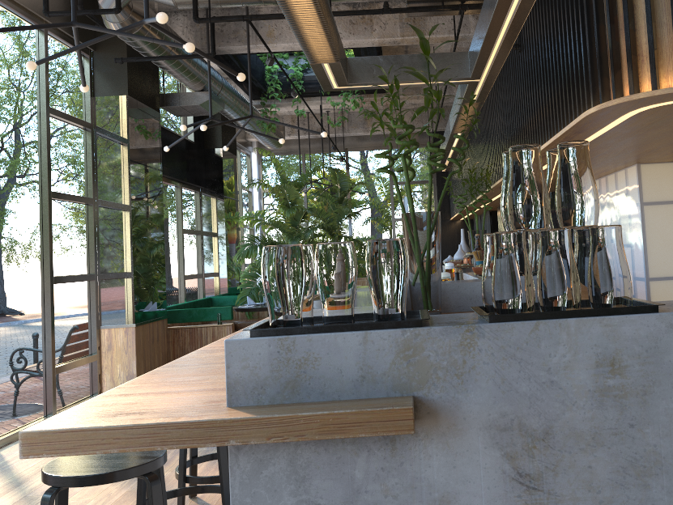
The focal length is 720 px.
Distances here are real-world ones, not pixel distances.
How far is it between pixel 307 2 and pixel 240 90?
9722mm

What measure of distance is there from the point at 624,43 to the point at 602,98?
0.28 m

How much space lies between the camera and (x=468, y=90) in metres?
4.14

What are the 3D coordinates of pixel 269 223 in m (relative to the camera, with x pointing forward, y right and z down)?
(12.32, -1.12, -0.49)

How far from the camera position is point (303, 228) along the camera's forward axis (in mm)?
12059

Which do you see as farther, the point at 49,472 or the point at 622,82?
the point at 622,82

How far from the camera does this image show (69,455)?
160 centimetres

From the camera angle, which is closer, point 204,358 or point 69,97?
point 204,358

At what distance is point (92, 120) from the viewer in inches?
320

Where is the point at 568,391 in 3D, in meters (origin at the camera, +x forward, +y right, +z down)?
(1.61, 0.53, 0.32)

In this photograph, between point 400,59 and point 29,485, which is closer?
point 400,59

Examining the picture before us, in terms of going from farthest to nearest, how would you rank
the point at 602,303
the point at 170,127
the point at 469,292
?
the point at 170,127 > the point at 469,292 > the point at 602,303

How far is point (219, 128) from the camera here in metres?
12.1

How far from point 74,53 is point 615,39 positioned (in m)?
6.22

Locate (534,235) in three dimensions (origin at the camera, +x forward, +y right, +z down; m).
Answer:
(1.78, 0.50, -0.04)

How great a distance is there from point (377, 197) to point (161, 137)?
687 cm

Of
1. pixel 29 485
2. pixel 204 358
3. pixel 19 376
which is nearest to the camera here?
pixel 204 358

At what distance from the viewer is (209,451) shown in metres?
5.53

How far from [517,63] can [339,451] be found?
4799mm

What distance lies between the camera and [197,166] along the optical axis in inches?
460

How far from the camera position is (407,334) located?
5.40 feet

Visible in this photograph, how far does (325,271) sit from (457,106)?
132 inches

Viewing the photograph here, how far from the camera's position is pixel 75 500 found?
466cm
